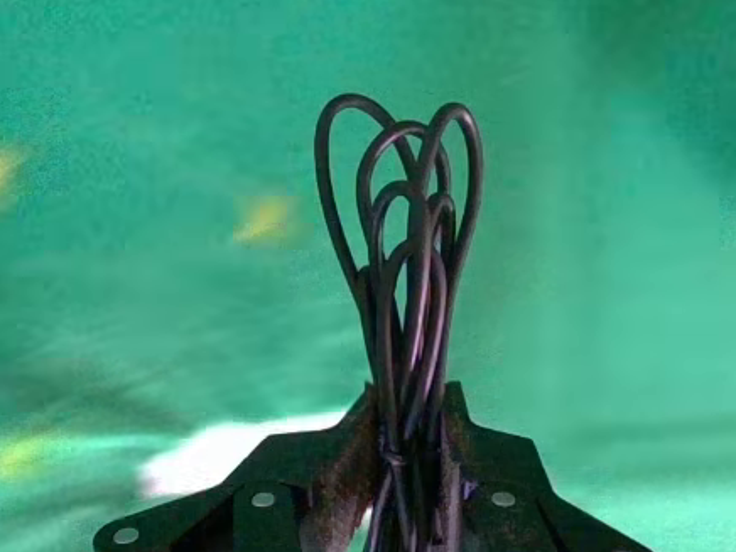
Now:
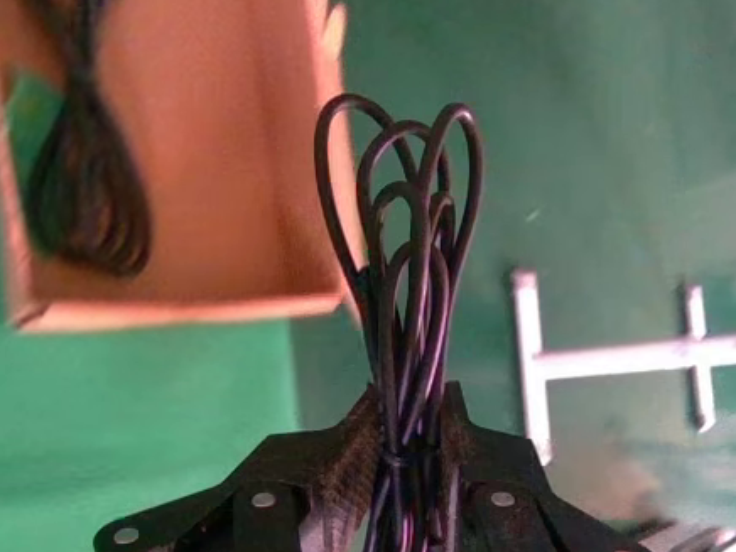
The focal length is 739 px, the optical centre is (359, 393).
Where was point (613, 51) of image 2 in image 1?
out of view
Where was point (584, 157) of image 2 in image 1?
out of view
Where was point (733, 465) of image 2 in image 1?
out of view
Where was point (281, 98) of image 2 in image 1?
out of view
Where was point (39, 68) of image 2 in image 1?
out of view
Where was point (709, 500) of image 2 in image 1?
out of view
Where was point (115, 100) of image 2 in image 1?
out of view
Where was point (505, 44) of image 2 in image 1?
out of view
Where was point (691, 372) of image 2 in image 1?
out of view
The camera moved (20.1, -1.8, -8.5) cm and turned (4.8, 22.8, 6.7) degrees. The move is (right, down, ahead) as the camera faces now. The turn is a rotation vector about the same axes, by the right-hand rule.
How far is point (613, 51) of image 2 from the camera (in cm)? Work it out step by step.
In image 1: out of view, so can't triangulate
Depth by eye ≈ 202.3 cm
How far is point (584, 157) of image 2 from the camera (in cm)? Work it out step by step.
In image 1: out of view, so can't triangulate
Depth by eye ≈ 189.5 cm
